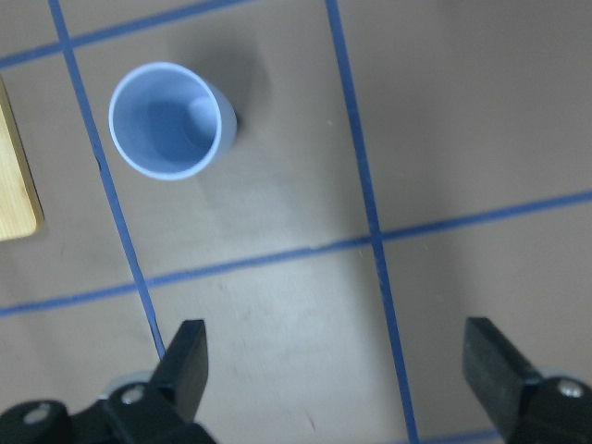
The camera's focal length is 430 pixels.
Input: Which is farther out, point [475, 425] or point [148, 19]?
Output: point [475, 425]
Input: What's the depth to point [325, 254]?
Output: 41.5 centimeters
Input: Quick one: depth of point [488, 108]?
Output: 37.3 centimeters
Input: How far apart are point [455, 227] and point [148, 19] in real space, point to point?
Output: 33.0 centimeters
